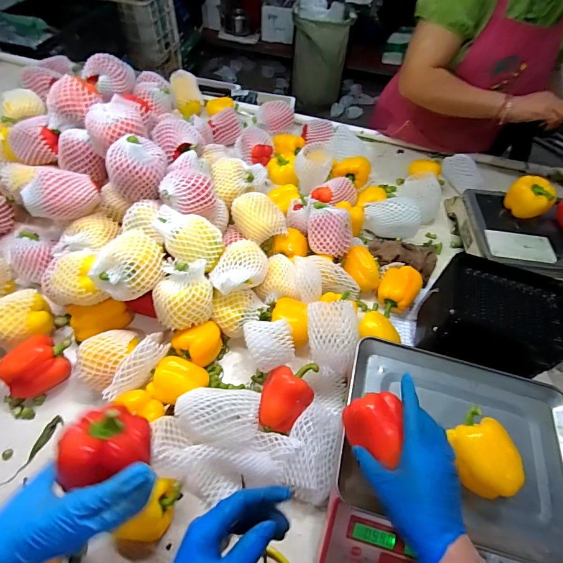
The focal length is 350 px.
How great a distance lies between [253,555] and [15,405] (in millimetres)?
498

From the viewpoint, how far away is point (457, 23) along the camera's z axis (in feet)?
2.566

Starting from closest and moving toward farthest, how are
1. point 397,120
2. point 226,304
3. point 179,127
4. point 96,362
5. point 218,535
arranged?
point 218,535 → point 96,362 → point 226,304 → point 179,127 → point 397,120

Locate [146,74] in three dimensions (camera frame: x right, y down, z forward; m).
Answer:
(-0.364, -0.561, 0.950)

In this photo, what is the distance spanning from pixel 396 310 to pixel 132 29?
7.265ft

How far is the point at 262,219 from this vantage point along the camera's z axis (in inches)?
27.55

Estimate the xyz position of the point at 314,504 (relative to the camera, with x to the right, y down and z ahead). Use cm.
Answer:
(4.9, 33.8, 53.1)

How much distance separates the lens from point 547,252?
734 mm

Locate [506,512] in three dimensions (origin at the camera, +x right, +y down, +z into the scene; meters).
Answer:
(0.290, 0.297, 0.452)

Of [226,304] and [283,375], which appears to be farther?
[226,304]

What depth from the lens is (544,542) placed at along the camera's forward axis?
0.435 m

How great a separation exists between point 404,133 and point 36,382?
1098 millimetres

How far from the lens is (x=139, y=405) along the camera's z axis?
1.700 ft

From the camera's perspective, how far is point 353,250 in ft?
2.451

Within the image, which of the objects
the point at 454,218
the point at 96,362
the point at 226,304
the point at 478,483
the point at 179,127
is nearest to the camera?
the point at 478,483

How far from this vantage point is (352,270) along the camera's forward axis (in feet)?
2.399

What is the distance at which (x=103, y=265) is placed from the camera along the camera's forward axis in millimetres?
549

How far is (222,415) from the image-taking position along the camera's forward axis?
0.495 metres

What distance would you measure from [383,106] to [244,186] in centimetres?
61.7

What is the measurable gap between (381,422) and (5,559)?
393 millimetres

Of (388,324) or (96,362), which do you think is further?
(388,324)

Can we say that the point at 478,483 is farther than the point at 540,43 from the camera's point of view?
No

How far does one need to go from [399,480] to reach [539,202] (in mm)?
677
